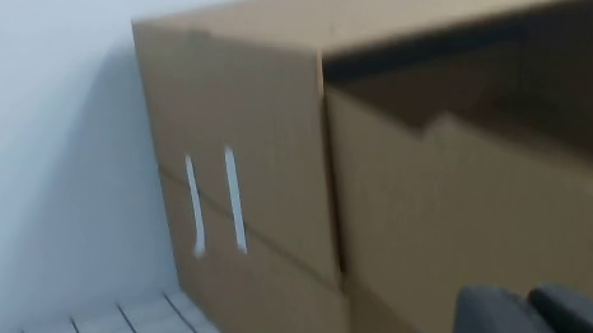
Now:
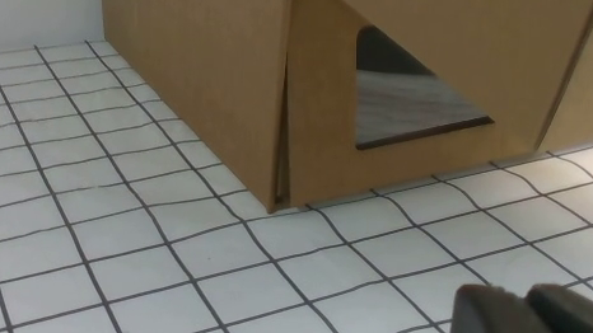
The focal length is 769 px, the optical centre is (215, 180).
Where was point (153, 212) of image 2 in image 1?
out of view
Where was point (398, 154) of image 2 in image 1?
out of view
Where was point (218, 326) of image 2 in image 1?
out of view
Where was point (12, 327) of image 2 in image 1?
out of view
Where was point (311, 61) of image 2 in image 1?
out of view
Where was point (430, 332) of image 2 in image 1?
out of view
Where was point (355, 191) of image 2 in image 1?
out of view
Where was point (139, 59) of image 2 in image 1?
[214, 316]
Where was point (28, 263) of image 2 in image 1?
out of view
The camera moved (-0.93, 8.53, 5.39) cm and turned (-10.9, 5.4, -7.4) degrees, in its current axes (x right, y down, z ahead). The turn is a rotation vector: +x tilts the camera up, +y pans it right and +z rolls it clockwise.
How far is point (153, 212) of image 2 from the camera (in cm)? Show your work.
Same point in image 1: out of view, so can't triangulate
Depth ~ 46.6 cm
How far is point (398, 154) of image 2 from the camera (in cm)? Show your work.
Same point in image 1: out of view, so can't triangulate
Depth ~ 49.2 cm
